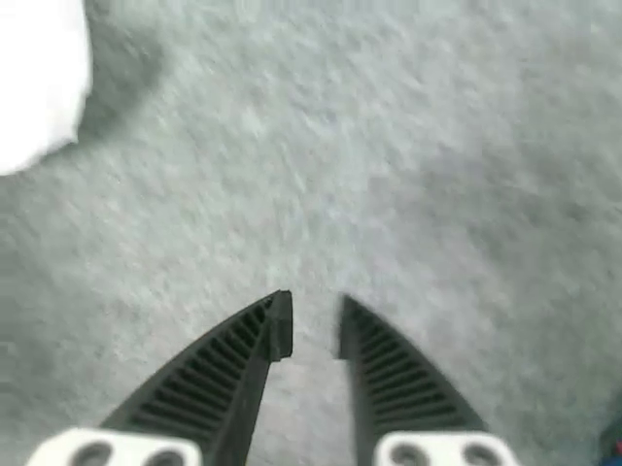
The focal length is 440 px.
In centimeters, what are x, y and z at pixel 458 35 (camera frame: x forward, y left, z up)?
(21.6, -6.8, 9.8)

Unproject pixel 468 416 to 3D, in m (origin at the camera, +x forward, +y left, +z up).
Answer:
(0.083, -0.028, -0.035)

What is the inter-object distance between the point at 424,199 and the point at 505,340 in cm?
9.1

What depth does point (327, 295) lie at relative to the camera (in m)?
0.233

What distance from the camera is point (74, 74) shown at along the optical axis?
0.691ft

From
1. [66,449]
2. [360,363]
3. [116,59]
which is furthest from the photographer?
[116,59]

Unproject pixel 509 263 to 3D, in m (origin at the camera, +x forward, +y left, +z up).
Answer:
(0.233, -0.100, -0.016)

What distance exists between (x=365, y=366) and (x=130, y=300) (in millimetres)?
169

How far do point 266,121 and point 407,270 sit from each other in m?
0.106

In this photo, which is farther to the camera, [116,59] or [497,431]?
[497,431]

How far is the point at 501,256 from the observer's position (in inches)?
9.15

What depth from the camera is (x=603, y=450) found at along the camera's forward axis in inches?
9.98

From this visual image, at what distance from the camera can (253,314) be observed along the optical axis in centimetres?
12.2

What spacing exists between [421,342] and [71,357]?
0.186 meters

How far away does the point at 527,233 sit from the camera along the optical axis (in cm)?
23.1

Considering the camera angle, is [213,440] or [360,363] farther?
[360,363]

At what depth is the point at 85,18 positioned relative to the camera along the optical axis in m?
0.207

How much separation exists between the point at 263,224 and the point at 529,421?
18.6cm

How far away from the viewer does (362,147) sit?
0.222 meters

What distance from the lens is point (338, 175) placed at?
8.80 inches

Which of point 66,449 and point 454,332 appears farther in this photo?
point 454,332

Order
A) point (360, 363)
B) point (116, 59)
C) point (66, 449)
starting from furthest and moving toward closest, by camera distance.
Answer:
point (116, 59)
point (360, 363)
point (66, 449)

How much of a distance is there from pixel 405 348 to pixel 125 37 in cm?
19.6
